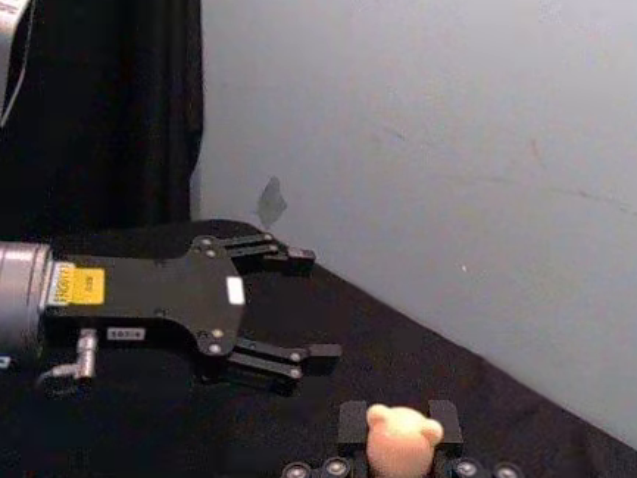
### Which one is more in the foreground, the spot at (119, 134) or the spot at (96, 390)?
the spot at (96, 390)

### Looking at this photo, what's the depth of the spot at (325, 325)? [inches]
22.9 in

### Would you say the spot at (267, 294) sits under 14 in away from the camera?
no

